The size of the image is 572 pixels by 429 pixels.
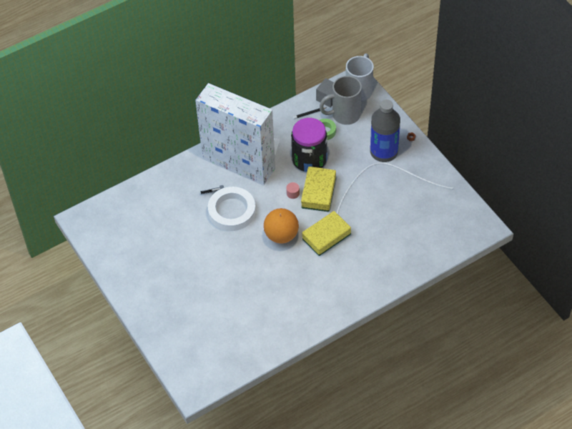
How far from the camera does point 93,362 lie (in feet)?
12.084

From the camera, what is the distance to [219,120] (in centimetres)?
313.4

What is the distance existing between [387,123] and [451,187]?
0.732 ft

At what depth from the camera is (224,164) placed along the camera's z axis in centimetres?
326.9

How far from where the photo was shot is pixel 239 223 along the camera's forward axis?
3162mm

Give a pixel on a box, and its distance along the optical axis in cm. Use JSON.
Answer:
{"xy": [236, 134], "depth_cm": 314.2}

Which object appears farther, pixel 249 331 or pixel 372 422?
pixel 372 422

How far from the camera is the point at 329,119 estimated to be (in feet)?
10.960

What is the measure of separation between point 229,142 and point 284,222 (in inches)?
9.50

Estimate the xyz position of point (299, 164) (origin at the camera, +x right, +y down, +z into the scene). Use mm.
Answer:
(33, -120, 3250)

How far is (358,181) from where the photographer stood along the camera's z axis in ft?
10.670

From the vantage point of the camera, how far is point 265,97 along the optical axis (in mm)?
3957

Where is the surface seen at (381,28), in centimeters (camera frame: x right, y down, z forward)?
(30.6, -59.8, 436.4)

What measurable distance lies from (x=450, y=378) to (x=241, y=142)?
0.937 metres

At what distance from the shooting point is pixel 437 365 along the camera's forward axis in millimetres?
3651

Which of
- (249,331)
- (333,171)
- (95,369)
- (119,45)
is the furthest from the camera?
(95,369)

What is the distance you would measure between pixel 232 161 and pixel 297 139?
17.2cm

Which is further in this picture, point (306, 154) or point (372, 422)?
point (372, 422)
